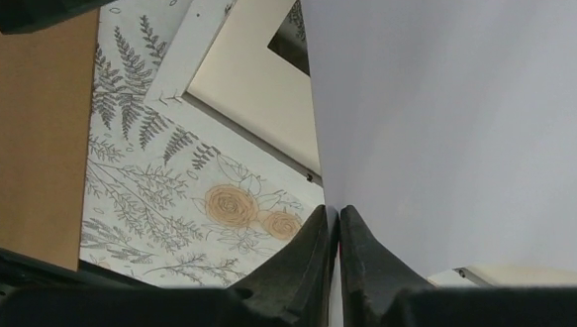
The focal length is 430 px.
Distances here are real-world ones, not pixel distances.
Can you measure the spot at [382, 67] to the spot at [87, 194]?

24.4 centimetres

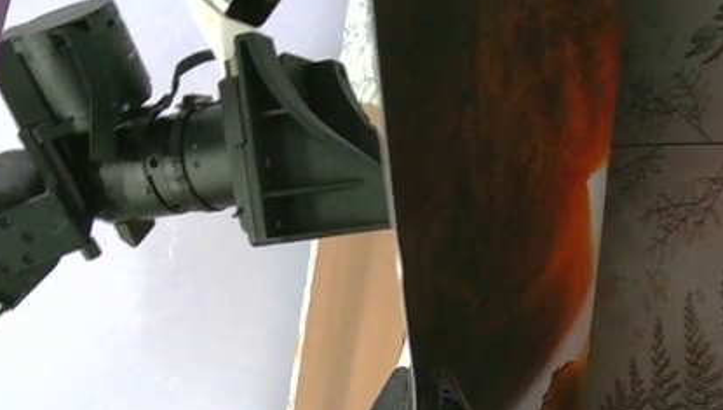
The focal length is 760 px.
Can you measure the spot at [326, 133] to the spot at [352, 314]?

30.9 centimetres

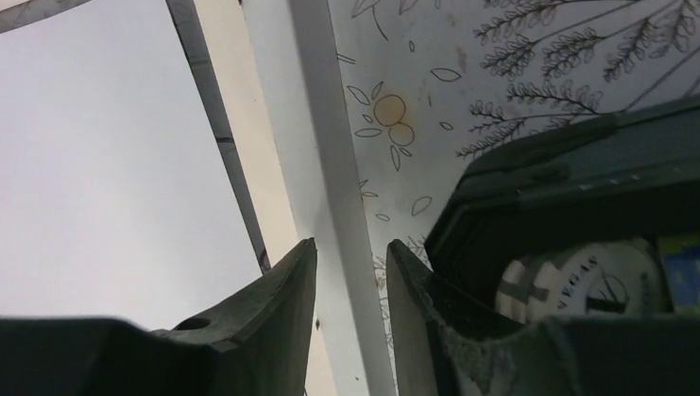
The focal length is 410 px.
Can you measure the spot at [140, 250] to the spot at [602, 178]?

27.3 centimetres

